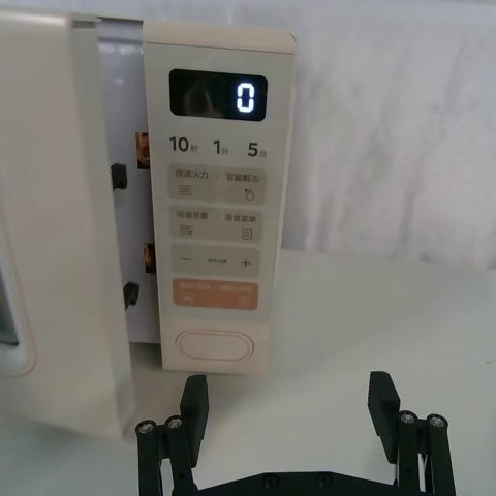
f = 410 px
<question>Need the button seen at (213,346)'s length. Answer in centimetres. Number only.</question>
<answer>6.5</answer>
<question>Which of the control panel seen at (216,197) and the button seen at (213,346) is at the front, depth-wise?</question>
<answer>control panel</answer>
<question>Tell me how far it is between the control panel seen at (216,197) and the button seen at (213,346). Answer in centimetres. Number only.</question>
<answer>13.4</answer>
